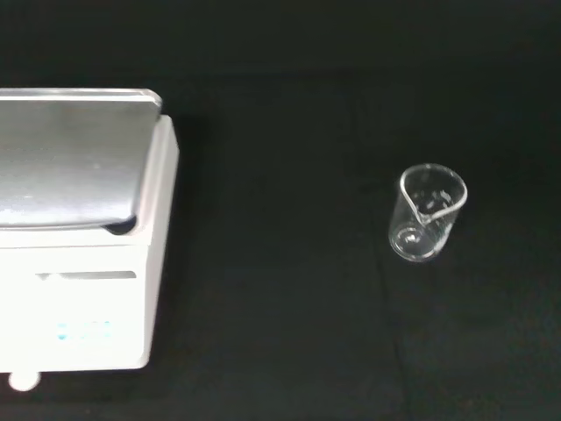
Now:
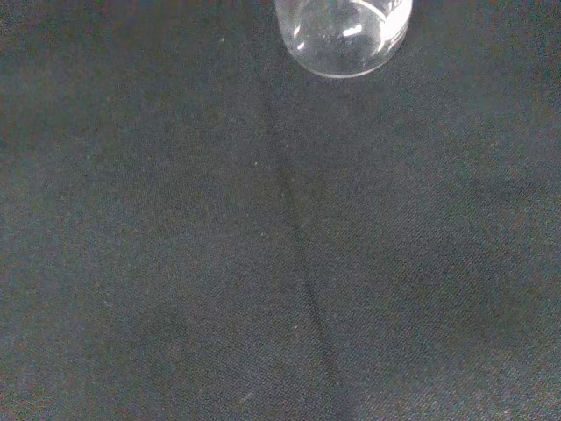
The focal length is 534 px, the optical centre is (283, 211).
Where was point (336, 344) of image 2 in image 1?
[408, 358]
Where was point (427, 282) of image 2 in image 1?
[447, 340]
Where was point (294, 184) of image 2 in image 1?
[392, 291]
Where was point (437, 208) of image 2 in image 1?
[453, 311]
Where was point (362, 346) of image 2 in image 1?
[419, 360]
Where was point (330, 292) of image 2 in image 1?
[406, 337]
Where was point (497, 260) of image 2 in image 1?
[476, 336]
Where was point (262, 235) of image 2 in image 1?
[377, 309]
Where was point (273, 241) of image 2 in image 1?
[382, 313]
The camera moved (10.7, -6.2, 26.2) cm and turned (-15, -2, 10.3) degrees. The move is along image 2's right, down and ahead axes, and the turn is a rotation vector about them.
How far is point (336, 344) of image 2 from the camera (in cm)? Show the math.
Match in image 1: (408, 358)
Lens distortion: small
Without the rotation = (408, 358) rotated by (15, 2, -10.3) degrees = (435, 190)
Disparity in y = 190 - 344 = -154 px
Pixels from centre = 190 - 211 = -21 px
Depth = (focal length * move down - pixels from centre * move ahead) / disparity = (534 * (-6.2) - (-21) * 26.2) / (-154) = (-3310.8 - (-550.2)) / (-154) = -2760.6 / (-154) = 17.9 cm
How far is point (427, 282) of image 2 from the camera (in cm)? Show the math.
Match in image 1: (447, 340)
Lens distortion: small
Without the rotation = (447, 340) rotated by (15, 2, -10.3) degrees = (472, 167)
Disparity in y = 167 - 282 = -115 px
Pixels from centre = 167 - 211 = -44 px
Depth = (focal length * move down - pixels from centre * move ahead) / disparity = (534 * (-6.2) - (-44) * 26.2) / (-115) = (-3310.8 - (-1152.8)) / (-115) = -2158 / (-115) = 18.8 cm
